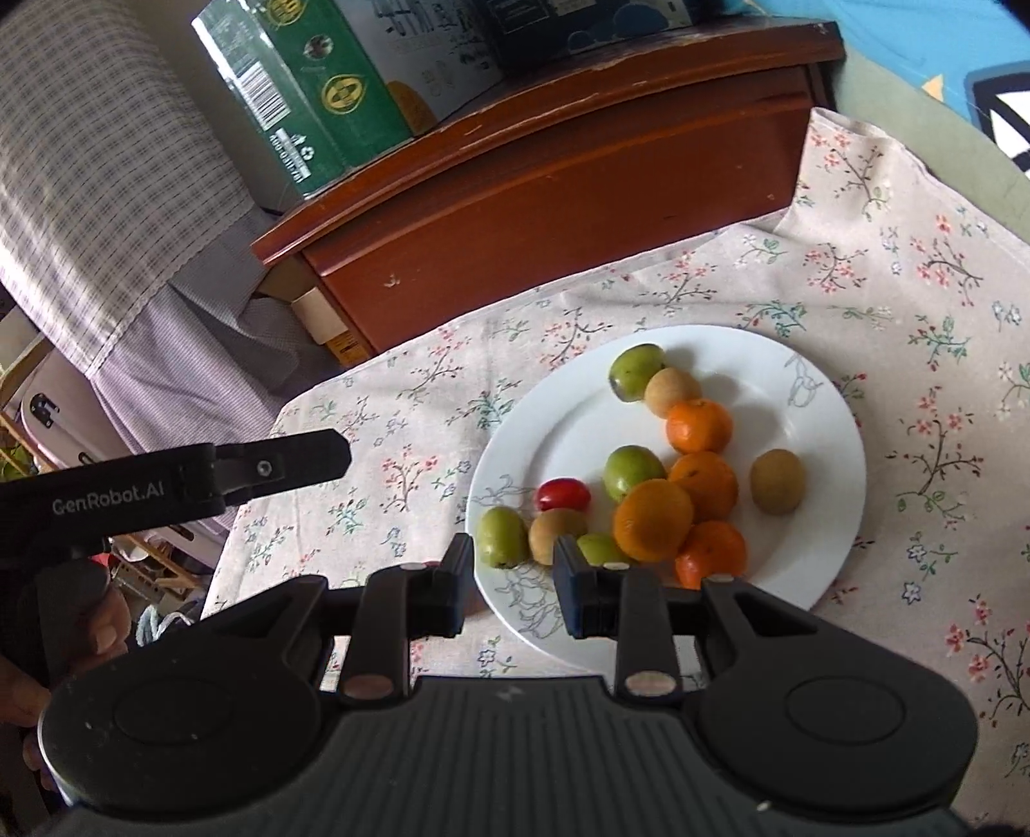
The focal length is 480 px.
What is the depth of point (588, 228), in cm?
34.1
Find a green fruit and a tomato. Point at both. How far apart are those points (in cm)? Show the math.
Green fruit: pixel (635, 367), depth ≈ 25.4 cm
Tomato: pixel (563, 492), depth ≈ 23.3 cm
Difference in the image plane ≈ 7.7 cm
Depth difference = 25.4 − 23.3 = 2.1 cm
Total distance = √(difference in the image plane² + depth difference²) = √(7.7² + 2.1²) = 8.0 cm
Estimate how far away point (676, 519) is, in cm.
17.2
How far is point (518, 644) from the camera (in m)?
0.212
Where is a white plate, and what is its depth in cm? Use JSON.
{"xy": [566, 425], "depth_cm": 28.1}
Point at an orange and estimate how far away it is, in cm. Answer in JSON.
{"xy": [652, 518], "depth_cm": 17.5}
